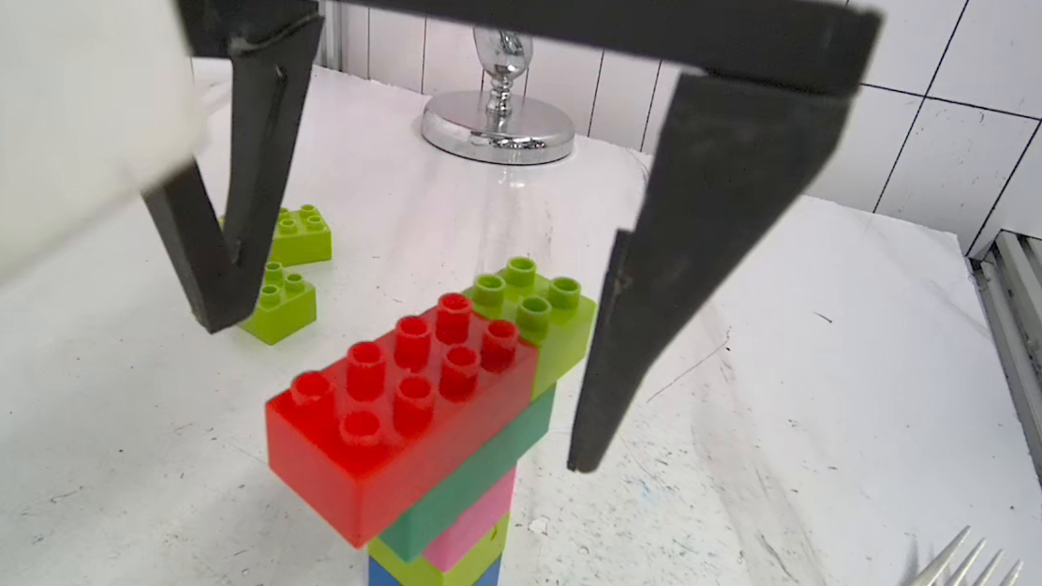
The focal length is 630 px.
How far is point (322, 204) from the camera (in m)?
0.426
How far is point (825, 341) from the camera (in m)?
0.360
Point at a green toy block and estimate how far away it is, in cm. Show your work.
Location: (284, 313)
Endpoints: (268, 343), (298, 274)
Apparent size = √((298 - 268)² + (343 - 274)²) = 75 px
Actual size ≈ 3.8 cm
Distance from the camera = focal length · actual size / apparent size = 630 · 3.8 / 75 = 31.9 cm
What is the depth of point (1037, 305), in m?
0.429
